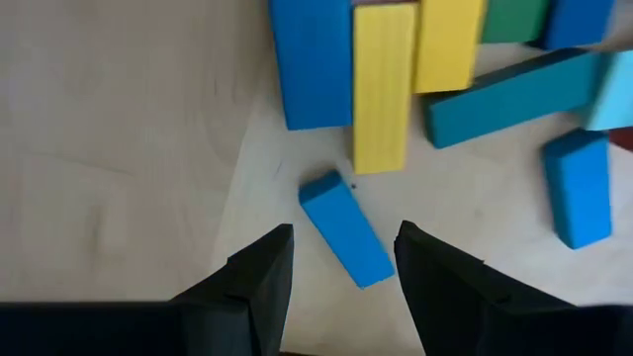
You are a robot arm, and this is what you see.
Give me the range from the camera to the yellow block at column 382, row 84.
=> Around 0.13 meters.
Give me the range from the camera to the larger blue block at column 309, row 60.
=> Around 0.13 meters.
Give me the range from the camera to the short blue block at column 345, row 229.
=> Around 0.17 meters.
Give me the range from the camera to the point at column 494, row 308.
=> Around 0.06 meters.
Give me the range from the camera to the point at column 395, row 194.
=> Around 0.18 meters.
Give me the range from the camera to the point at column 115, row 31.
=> Around 0.13 meters.
